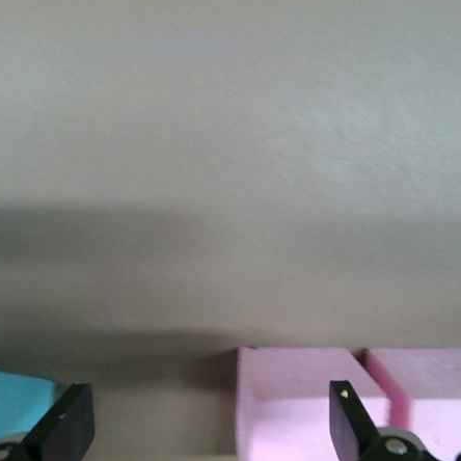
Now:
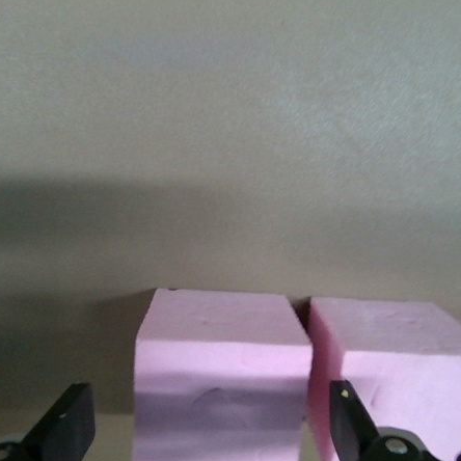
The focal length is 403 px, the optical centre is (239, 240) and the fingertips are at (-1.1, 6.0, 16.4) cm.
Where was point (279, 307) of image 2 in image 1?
[347, 361]
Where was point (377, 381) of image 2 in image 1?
[440, 424]
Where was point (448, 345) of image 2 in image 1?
out of view
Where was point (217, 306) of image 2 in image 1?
[298, 363]
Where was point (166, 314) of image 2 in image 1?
[261, 373]
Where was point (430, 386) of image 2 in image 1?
out of view
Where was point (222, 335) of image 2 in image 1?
[316, 391]
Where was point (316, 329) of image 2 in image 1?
[383, 381]
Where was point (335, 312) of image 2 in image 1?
[392, 362]
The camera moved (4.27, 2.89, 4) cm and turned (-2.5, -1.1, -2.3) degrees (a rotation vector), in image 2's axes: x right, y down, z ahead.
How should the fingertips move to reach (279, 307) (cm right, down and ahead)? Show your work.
Same point in image 1: (347, 361)
Lens distortion: small
Corrected for the turn = (347, 361) rotated by (2.5, 1.1, 2.3) degrees = (349, 347)
Parallax in x = 349 - 279 = 70 px
Pixels from centre = 349 - 239 = 110 px
Depth = (focal length * move right - pixels from centre * move ahead) / parallax = (403 * 4.27 - 110 * 4) / 70 = (1720.81 - 440) / 70 = 1280.81 / 70 = 18.3 cm
Right of the camera = (x - centre x) * depth / focal length = (279 - 239) * 18.3 / 403 = 1.8 cm
Down from the camera = (y - centre y) * depth / focal length = (307 - 240) * 18.3 / 403 = 3.0 cm
Offset = (right, down, depth) - fingertips = (1.8, 3.0, 18.3) - (-1.1, 6.0, 16.4) = (2.9, -3.0, 1.9) cm
Would the fingertips close on that exact spot? no
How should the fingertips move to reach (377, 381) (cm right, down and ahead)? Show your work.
Same point in image 1: (440, 424)
Lens distortion: small
Corrected for the turn = (440, 424) rotated by (2.5, 1.1, 2.3) degrees = (439, 413)
Parallax in x = 439 - 377 = 62 px
Pixels from centre = 439 - 239 = 200 px
Depth = (focal length * move right - pixels from centre * move ahead) / parallax = (403 * 4.27 - 200 * 4) / 62 = (1720.81 - 800) / 62 = 920.81 / 62 = 14.9 cm
Right of the camera = (x - centre x) * depth / focal length = (377 - 239) * 14.9 / 403 = 5.1 cm
Down from the camera = (y - centre y) * depth / focal length = (381 - 240) * 14.9 / 403 = 5.2 cm
Offset = (right, down, depth) - fingertips = (5.1, 5.2, 14.9) - (-1.1, 6.0, 16.4) = (6.2, -0.8, -1.5) cm
Would the fingertips close on that exact spot? no
